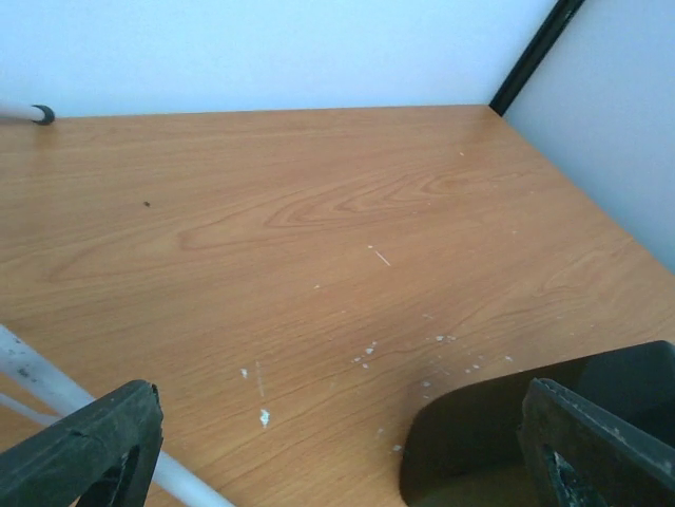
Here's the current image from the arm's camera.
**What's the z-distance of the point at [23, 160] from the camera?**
The depth at the point at [23, 160] is 15.3 inches.

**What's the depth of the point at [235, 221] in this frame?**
The camera is separated from the point at [235, 221] by 16.8 inches.

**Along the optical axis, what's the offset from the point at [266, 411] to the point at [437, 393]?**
The offset in depth of the point at [437, 393] relative to the point at [266, 411] is 2.3 inches.

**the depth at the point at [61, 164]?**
The depth of the point at [61, 164] is 15.8 inches.

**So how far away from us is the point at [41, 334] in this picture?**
The distance from the camera to the point at [41, 334] comes out to 11.7 inches.

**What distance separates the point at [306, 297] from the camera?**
The photo places the point at [306, 297] at a depth of 15.6 inches.

